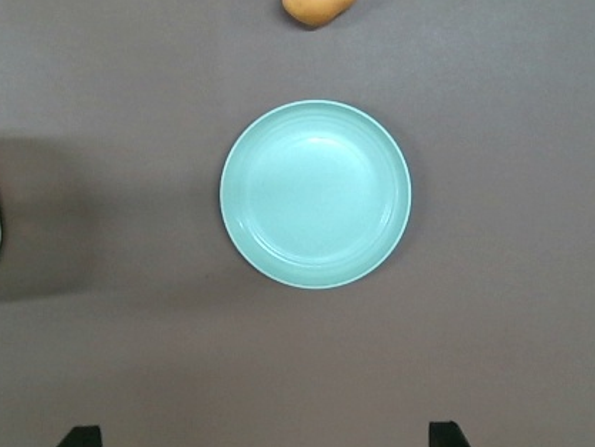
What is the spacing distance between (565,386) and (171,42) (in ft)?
1.90

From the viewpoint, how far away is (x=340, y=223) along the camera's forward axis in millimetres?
586

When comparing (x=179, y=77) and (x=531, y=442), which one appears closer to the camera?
(x=179, y=77)

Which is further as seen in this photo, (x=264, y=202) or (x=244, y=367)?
(x=244, y=367)

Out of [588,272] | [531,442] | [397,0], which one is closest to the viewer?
[397,0]

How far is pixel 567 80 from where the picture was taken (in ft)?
1.83

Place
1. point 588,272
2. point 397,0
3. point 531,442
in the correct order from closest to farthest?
point 397,0, point 588,272, point 531,442

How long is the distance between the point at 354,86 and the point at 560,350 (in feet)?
1.24

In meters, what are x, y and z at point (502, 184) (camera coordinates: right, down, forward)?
(0.219, -0.041, 0.582)

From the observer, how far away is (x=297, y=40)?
22.05 inches

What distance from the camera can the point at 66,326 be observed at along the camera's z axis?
2.086ft

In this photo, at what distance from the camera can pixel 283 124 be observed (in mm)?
563

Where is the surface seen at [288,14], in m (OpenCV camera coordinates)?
(-0.009, -0.210, 0.555)

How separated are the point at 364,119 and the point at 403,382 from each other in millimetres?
304

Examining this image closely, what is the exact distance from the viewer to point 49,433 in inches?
26.20

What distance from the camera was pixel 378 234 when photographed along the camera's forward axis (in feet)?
1.91

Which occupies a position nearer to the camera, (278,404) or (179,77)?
(179,77)

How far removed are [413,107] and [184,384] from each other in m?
0.41

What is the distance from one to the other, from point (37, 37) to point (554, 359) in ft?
2.17

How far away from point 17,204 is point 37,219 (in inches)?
1.04

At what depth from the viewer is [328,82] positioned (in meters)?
0.57

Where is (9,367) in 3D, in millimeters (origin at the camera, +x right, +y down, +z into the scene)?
(-341, 171, 649)

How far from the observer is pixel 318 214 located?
58.5 centimetres
